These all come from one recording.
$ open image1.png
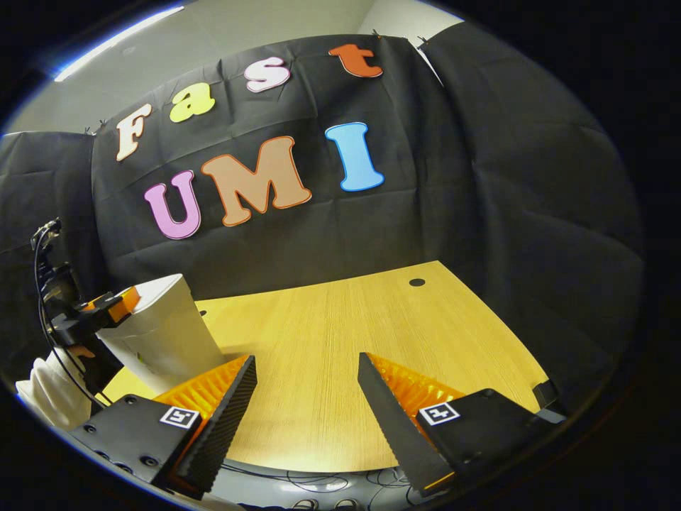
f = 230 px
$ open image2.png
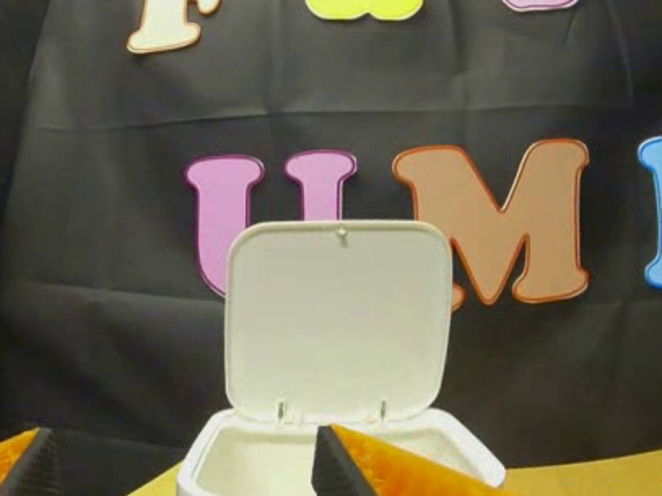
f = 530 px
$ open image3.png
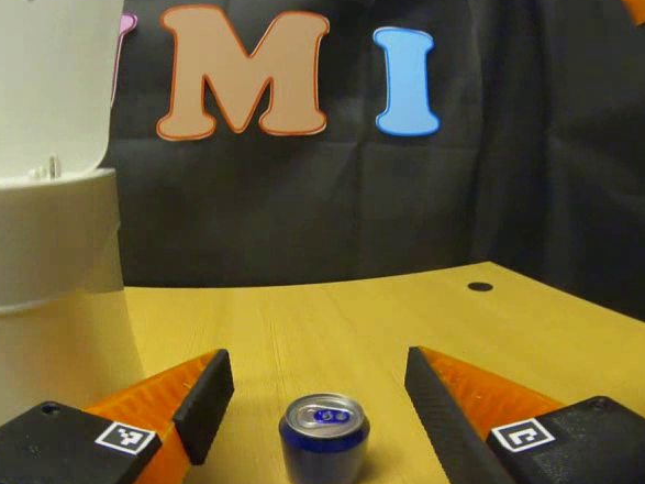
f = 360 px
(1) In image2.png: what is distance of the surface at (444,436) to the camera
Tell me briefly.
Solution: Somewhere near 40.0 centimeters.
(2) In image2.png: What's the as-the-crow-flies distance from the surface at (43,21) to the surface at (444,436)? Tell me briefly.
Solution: Looks like 119.9 centimeters.
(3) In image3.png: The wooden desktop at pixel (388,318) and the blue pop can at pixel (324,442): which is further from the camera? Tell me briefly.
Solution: The wooden desktop.
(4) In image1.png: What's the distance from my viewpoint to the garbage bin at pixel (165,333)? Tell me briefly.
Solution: Close to 28.7 centimeters.
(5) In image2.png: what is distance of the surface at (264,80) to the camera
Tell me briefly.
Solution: Somewhere near 88.1 centimeters.
